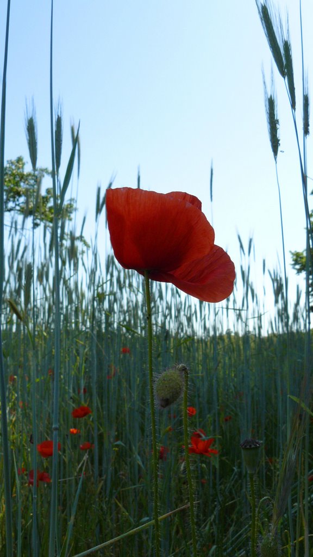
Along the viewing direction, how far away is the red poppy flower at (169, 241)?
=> about 348 millimeters
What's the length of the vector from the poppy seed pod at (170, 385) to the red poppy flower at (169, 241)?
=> about 68 millimeters
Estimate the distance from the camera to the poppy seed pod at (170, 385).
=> about 333 millimeters
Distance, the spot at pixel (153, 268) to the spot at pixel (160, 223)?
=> about 27 millimeters
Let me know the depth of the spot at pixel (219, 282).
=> about 365 millimeters
